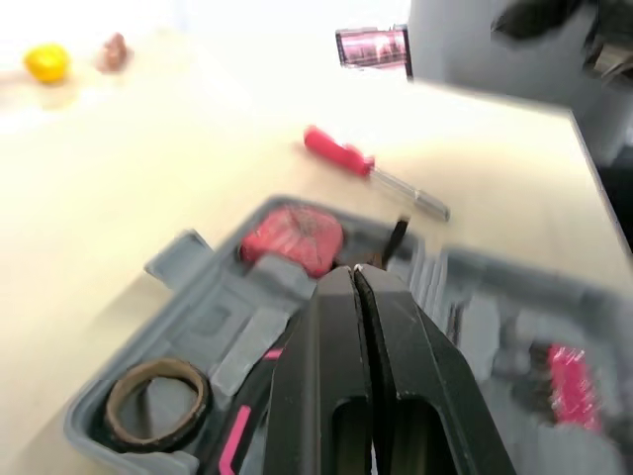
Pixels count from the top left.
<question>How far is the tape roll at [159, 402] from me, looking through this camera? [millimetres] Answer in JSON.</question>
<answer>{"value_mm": 165}</answer>
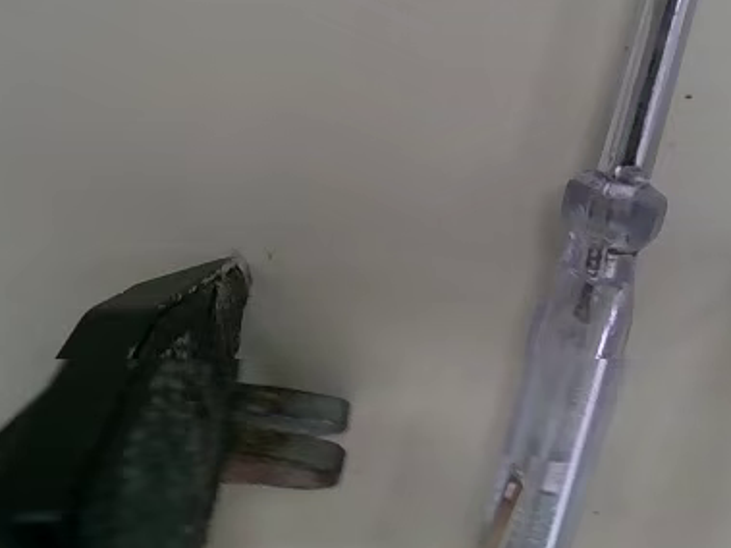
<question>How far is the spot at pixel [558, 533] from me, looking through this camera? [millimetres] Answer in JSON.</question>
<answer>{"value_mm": 107}</answer>
